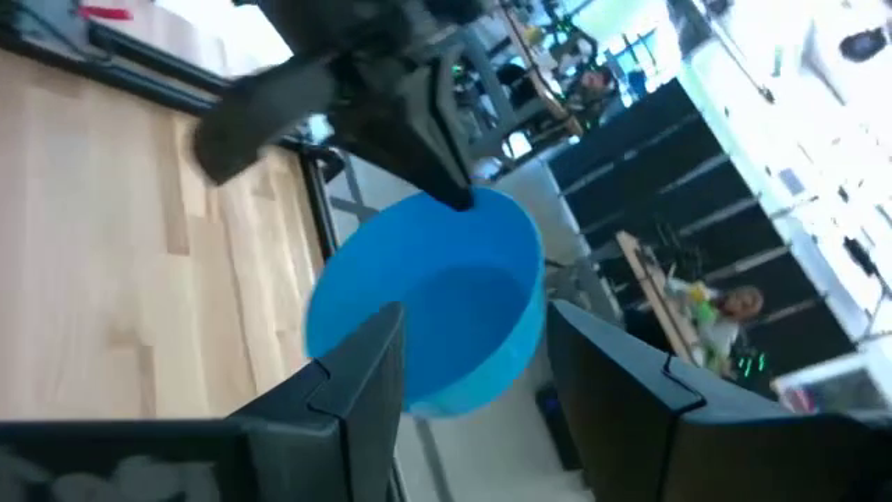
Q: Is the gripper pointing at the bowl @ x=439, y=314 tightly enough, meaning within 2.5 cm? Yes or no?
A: no
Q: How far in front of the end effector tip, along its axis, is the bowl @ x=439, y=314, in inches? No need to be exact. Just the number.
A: 5
